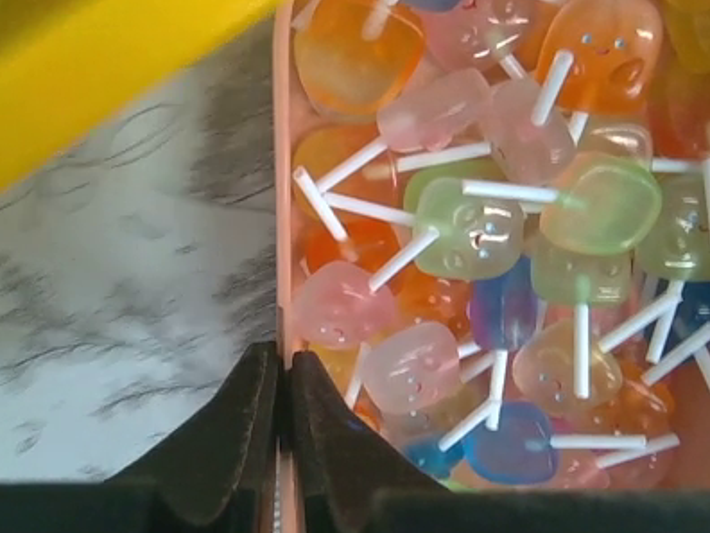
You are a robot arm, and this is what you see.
> Which object, the pink tray seen at (284, 110) or the surface at (477, 411), has more distance to the camera?
In this photo, of the pink tray seen at (284, 110) and the surface at (477, 411), the more distant one is the surface at (477, 411).
> The surface at (106, 505) or the surface at (576, 47), farther from camera?
In terms of distance to the camera, between the surface at (106, 505) and the surface at (576, 47) the larger belongs to the surface at (576, 47).
> Give an estimate of the distance between the surface at (497, 200) and the pink tray seen at (284, 110). Roughly is fine.
The Euclidean distance from the surface at (497, 200) to the pink tray seen at (284, 110) measures 5 cm.
> Quick check: how far is the surface at (526, 361) from the surface at (106, 505)? Roughly is fine.
As the crow flies, the surface at (526, 361) to the surface at (106, 505) is 14 cm.
> camera to the surface at (377, 445) distance pls
Roughly is fine.
The distance from the camera to the surface at (377, 445) is 9 cm.
> What's the depth to the surface at (526, 361)? Roughly is fine.
From where the picture was taken, the surface at (526, 361) is about 17 cm away.
